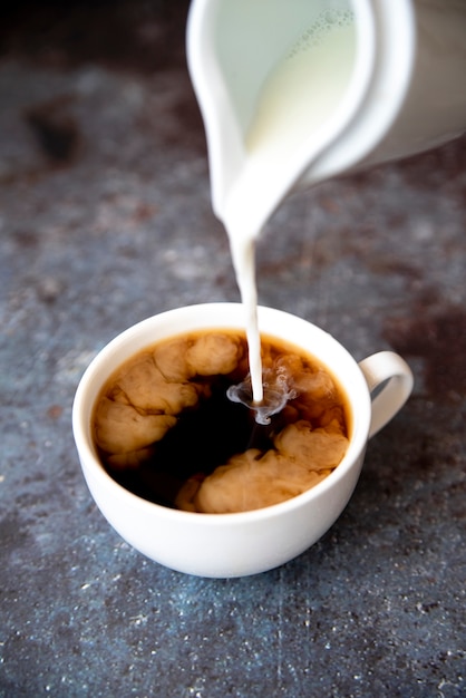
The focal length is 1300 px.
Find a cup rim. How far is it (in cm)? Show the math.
Position in the image: (217, 520)
Edges: (73, 404), (369, 424)
Size in pixels = sqrt((369 - 73)**2 + (424 - 404)**2) = 297 px
Real size ~ 9.7 cm
Depth = focal length * real size / size in pixels = 1300 * 9.7 / 297 = 42.5 cm
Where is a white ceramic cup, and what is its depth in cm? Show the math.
Position in the image: (243, 527)
Edges: (106, 514), (410, 374)
Size in pixels = sqrt((410 - 106)**2 + (514 - 374)**2) = 335 px
Real size ~ 10.6 cm
Depth = focal length * real size / size in pixels = 1300 * 10.6 / 335 = 41.1 cm
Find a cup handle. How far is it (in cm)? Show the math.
Position in the image: (391, 386)
Edges: (379, 430), (388, 351)
Size in pixels = sqrt((388 - 379)**2 + (430 - 351)**2) = 80 px
Real size ~ 2.8 cm
Depth = focal length * real size / size in pixels = 1300 * 2.8 / 80 = 45.5 cm
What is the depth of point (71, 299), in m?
0.562
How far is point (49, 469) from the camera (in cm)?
48.5
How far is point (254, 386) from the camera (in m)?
0.452
